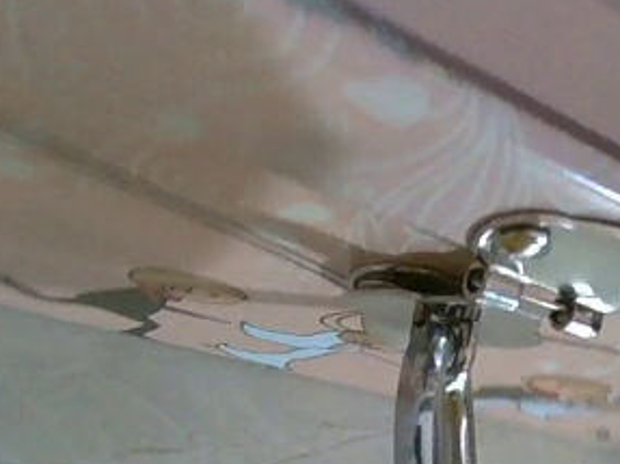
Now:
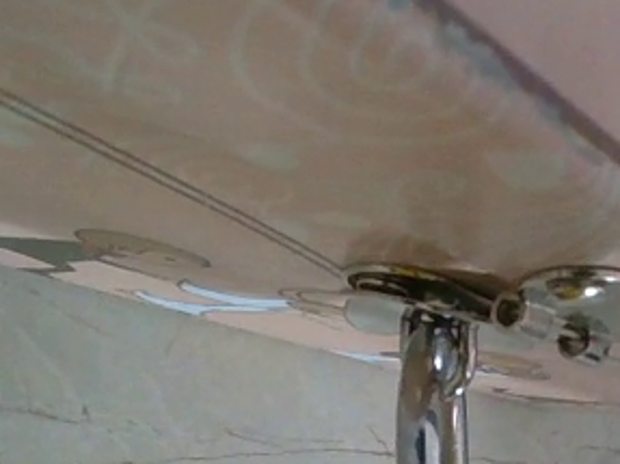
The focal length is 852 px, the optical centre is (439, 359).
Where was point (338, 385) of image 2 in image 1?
hidden
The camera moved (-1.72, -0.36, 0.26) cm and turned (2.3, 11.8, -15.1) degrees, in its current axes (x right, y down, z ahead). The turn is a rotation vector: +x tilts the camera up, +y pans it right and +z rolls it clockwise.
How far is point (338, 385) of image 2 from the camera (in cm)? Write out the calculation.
Match in image 1: hidden, so can't triangulate
Depth ≈ 15.1 cm
